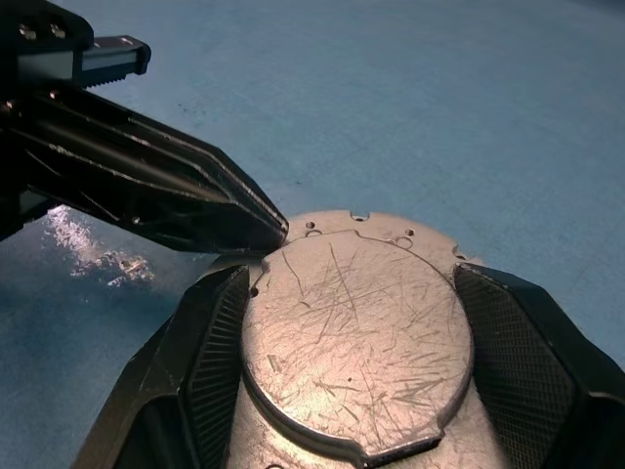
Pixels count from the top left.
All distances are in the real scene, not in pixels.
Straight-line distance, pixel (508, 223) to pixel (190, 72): 203 mm.
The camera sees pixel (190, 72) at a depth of 242 mm.
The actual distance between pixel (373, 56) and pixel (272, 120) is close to 105 mm.
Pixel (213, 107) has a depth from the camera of 217 mm.
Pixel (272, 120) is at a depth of 211 mm.
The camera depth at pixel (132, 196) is 94 mm.
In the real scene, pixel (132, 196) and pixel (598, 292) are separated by 165 mm, point to point.
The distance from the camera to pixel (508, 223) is 169 mm.
